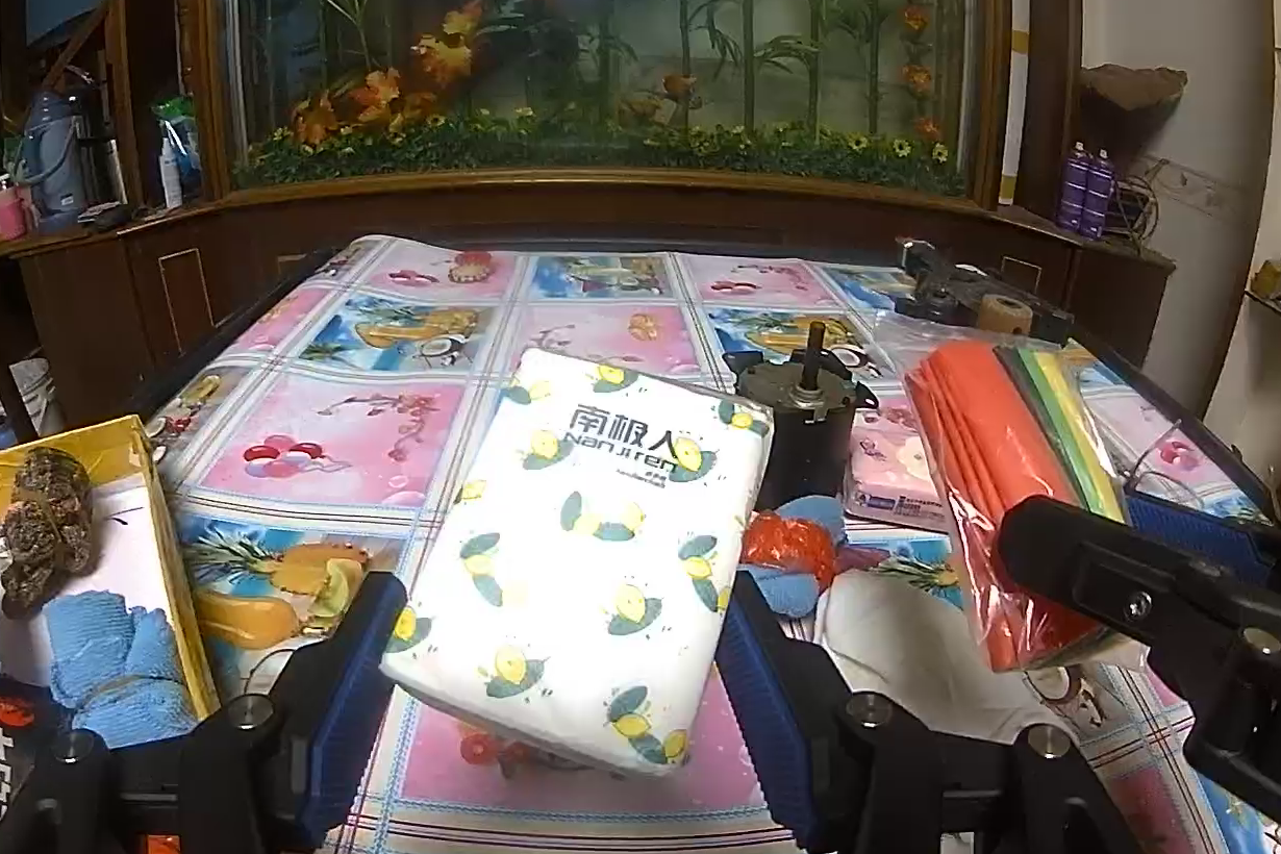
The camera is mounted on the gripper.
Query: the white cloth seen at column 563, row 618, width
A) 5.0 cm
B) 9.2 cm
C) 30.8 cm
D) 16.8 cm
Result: A)
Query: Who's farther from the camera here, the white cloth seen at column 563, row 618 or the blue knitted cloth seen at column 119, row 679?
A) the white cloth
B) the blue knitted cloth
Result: B)
